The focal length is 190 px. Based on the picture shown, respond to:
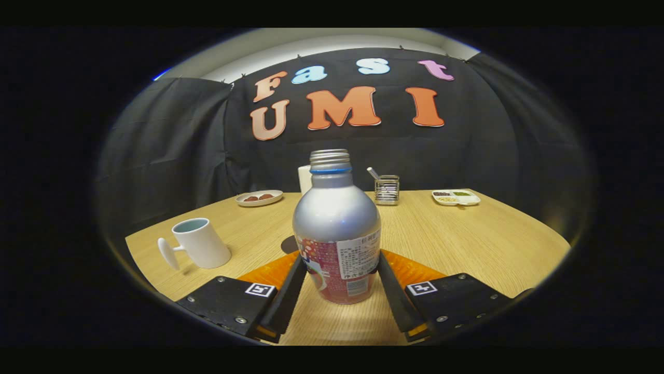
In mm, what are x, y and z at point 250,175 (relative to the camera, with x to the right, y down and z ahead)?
(-574, -196, 974)

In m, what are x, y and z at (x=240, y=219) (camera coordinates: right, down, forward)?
(-0.256, 0.059, 0.385)

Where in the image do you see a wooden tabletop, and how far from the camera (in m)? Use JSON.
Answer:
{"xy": [467, 239], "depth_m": 0.216}

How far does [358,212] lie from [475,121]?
0.814 metres

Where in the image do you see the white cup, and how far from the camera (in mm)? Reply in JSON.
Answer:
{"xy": [199, 242], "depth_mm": 154}

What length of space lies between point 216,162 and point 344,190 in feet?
4.047

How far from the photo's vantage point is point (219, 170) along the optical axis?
3.124ft

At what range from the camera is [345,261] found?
4.13 inches

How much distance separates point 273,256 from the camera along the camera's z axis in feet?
0.719

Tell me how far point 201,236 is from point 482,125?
96.0 cm

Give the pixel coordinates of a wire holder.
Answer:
(387, 189)

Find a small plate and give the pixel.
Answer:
(259, 198)

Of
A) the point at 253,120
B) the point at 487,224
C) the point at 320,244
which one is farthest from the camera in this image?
the point at 253,120

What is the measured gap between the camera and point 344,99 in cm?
62.6

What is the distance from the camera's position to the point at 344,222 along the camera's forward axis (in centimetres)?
9.8

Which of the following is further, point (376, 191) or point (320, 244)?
point (376, 191)

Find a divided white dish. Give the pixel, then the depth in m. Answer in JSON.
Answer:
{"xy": [456, 197], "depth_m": 0.408}

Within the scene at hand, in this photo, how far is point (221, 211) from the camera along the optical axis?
475 mm

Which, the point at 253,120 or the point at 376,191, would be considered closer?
the point at 376,191

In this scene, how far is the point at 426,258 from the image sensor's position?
190mm

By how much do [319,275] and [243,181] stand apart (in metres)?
1.111

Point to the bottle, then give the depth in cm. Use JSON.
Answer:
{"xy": [337, 234], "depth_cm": 9.7}

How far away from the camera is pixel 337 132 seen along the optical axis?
0.692 metres
